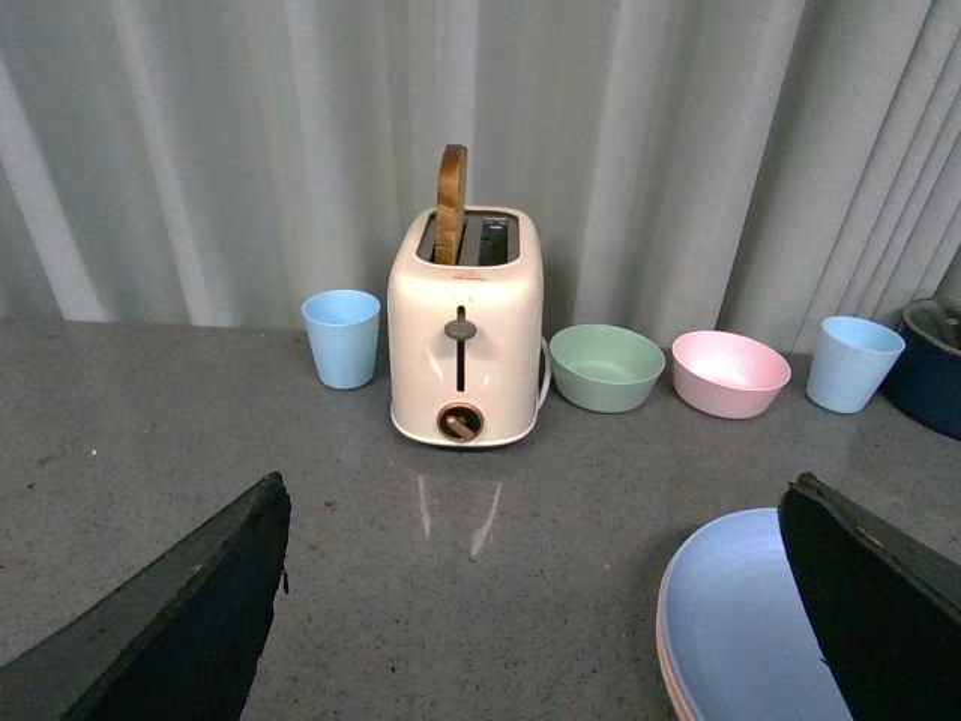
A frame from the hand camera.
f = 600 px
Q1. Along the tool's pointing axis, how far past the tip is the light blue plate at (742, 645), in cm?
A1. 16.5 cm.

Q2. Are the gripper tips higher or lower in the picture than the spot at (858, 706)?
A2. The gripper tips are higher in the picture.

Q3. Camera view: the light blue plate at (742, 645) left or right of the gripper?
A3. Hmm, right.

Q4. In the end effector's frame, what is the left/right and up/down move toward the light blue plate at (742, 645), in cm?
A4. It's 16.0 cm right and 27.6 cm down.

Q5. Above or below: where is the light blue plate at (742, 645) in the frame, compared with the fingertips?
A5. The light blue plate at (742, 645) appears below the fingertips in the frame.

